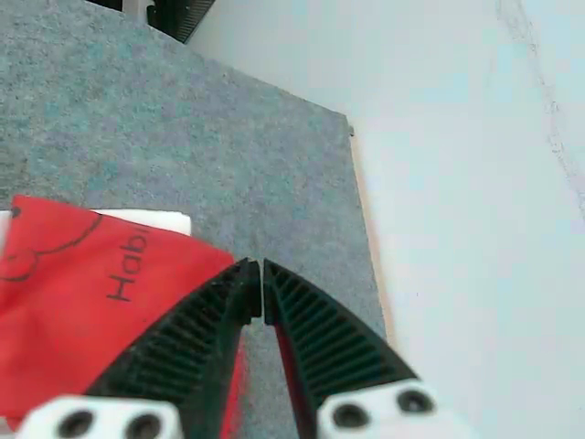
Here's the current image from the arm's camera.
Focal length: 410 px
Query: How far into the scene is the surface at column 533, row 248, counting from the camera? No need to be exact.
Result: Around 387 millimeters.
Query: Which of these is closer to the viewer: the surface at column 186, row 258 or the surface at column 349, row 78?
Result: The surface at column 186, row 258 is the nearer one.
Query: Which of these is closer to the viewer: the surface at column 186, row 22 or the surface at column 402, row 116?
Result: The surface at column 402, row 116, I think.
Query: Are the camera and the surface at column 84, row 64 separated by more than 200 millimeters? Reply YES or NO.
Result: YES.
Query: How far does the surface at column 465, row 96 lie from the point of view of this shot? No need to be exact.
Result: Estimated at 463 millimeters.
